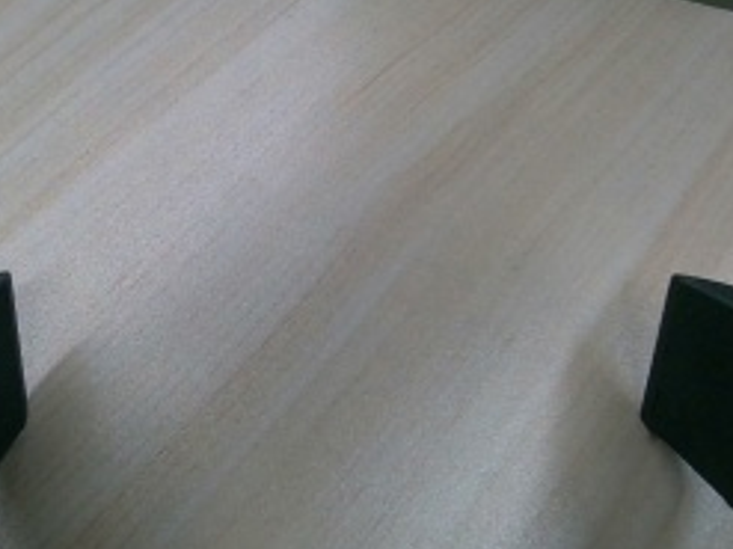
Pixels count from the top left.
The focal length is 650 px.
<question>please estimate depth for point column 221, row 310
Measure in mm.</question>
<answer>104 millimetres</answer>
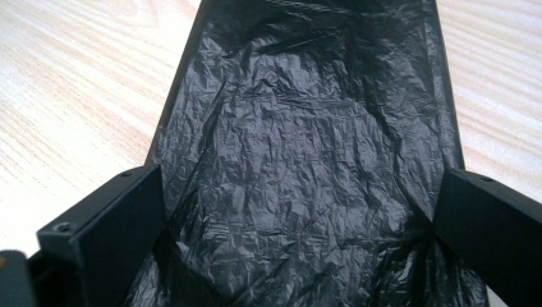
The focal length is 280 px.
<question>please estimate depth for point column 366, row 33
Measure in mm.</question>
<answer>126 millimetres</answer>
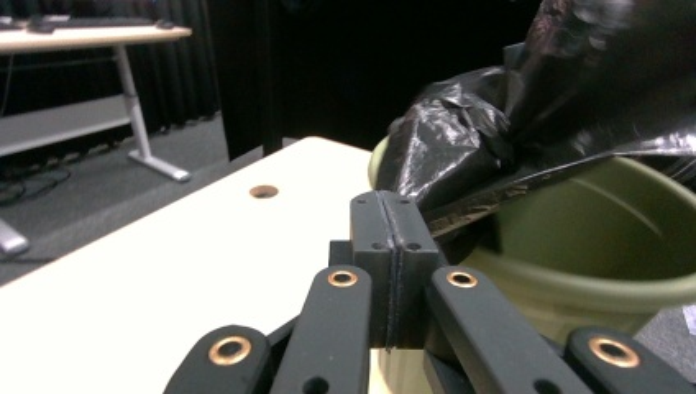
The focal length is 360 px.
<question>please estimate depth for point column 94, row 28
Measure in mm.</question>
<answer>1485 millimetres</answer>
